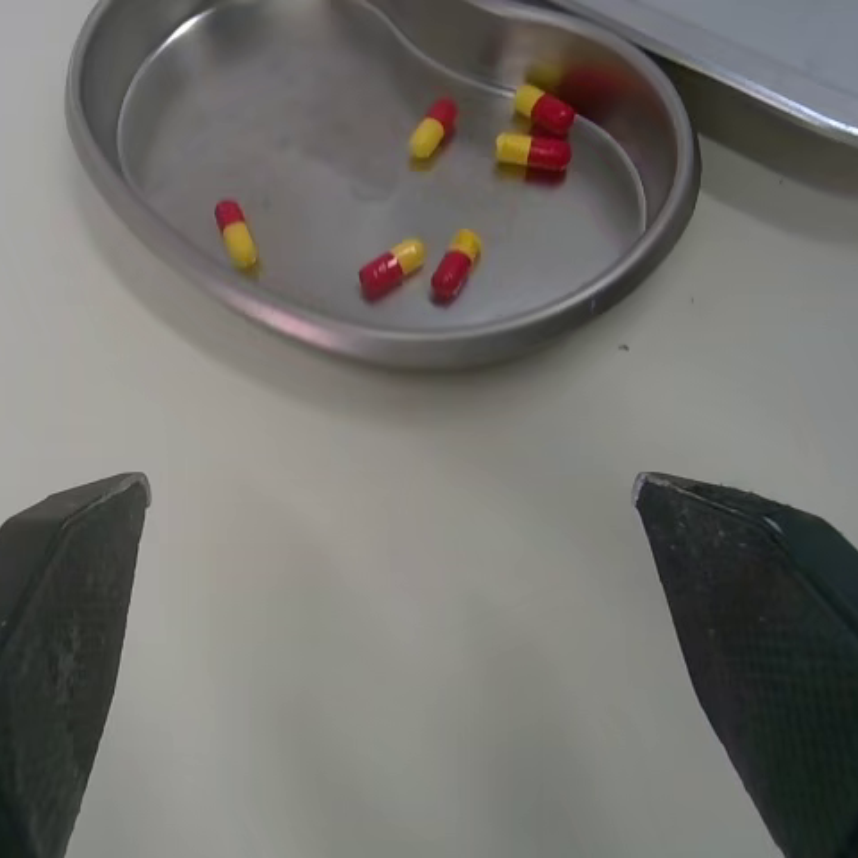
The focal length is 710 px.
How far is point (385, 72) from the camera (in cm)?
21.6
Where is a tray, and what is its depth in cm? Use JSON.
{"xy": [277, 106], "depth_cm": 22.1}
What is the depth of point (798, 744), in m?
0.07
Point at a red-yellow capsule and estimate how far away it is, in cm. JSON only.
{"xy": [463, 254], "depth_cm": 18.4}
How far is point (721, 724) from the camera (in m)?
0.08
